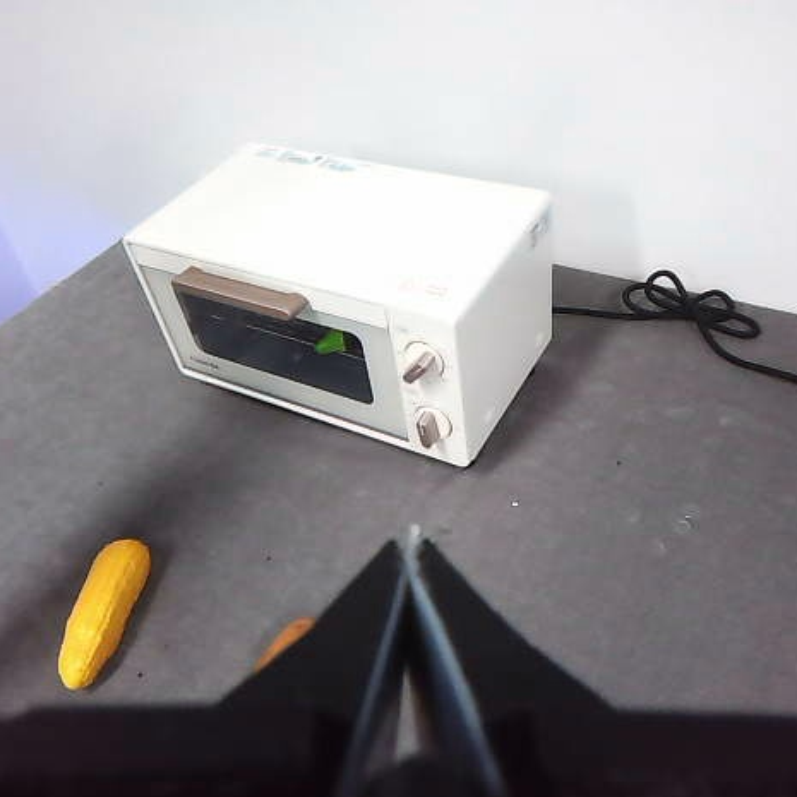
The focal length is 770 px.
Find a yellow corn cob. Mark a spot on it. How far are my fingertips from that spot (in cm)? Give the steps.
Where the fingertips would meet: pixel (410, 558), depth ≈ 13.4 cm
Yellow corn cob: pixel (113, 583), depth ≈ 65.4 cm
Forward = object depth − fingertip depth = 65.4 − 13.4 = 52.0 cm
Right of the fingertips ≈ -25.1 cm
Down from the fingertips ≈ 12.1 cm
Total distance = √(forward² + right² + down²) = √(52.0² + (-25.1)² + 12.1²) = 59.0 cm
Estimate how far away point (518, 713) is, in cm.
6.8
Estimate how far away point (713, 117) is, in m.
0.752
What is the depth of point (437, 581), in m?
0.111
